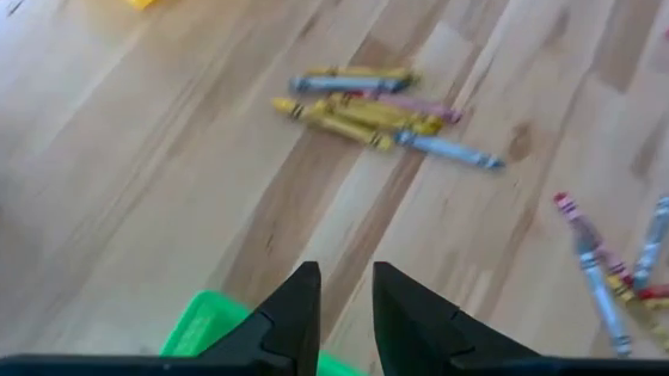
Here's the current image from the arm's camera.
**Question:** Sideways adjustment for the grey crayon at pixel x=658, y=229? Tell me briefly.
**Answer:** It's 10.7 in to the right.

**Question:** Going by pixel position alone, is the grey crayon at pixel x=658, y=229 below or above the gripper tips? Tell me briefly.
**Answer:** The grey crayon at pixel x=658, y=229 appears above the gripper tips in the photo.

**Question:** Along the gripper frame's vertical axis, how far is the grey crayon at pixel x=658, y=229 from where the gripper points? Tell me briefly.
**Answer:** Move 2.5 in down.

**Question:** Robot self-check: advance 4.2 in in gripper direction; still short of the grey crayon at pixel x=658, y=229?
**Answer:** Yes

